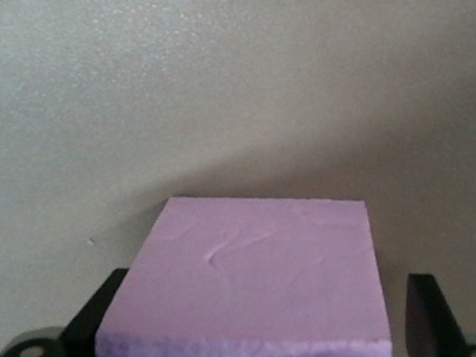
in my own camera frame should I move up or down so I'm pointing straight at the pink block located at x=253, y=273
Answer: up
